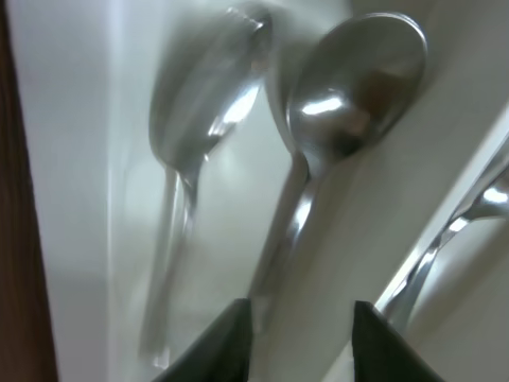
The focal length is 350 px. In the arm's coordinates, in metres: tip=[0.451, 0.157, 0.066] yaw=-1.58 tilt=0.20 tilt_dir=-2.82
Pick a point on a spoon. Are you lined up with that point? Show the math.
Spoon: pixel (199, 113)
Spot straight below the gripper: (289, 176)
Offset right in the image ≈ -0.035 m
Offset up in the image ≈ 0.031 m
Image right, in the arm's axes = (cos(yaw), sin(yaw)) = (cos(-1.58), sin(-1.58)) = (-0.009, -1.000)
Image up, in the arm's axes = (-sin(yaw), cos(yaw)) = (1.000, -0.009)
Move = offset right × image right + offset up × image up = -0.035 × (-0.009, -1.000) + 0.031 × (1.000, -0.009) = (0.031, 0.035) m
Target = tip + move = (0.451, 0.157) + (0.031, 0.035) = (0.482, 0.192) m
Length of the move = √(0.031² + 0.035²) = 0.047 m
Lined up (within 0.02 m)? 0.047 ≥ 0.02, so no
